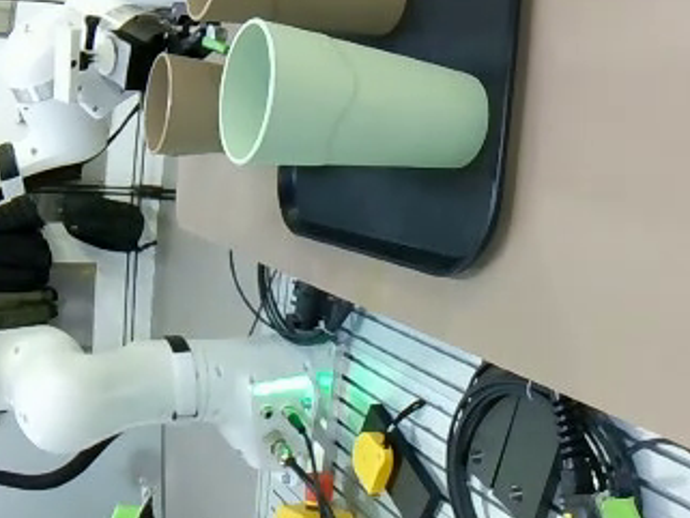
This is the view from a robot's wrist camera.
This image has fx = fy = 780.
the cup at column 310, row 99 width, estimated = 0.072 meters.
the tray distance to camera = 0.558 meters.
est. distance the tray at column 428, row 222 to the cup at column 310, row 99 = 0.165 meters.
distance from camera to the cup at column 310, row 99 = 0.423 meters.
